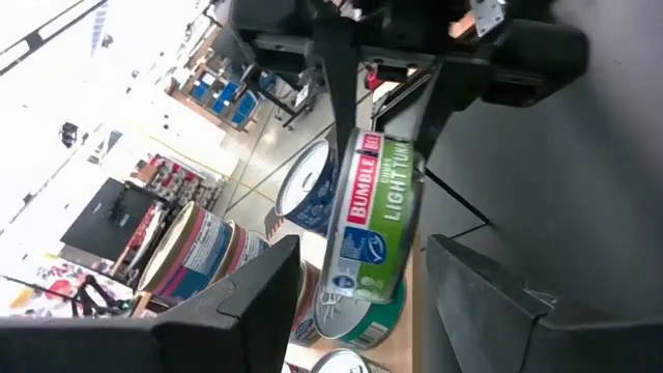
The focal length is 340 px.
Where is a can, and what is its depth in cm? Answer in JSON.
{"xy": [305, 197], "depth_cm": 29.1}
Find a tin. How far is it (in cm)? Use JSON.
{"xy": [355, 321], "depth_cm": 25.5}
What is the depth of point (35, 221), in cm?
396.6
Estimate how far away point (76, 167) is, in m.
4.314
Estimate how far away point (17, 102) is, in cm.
385.8
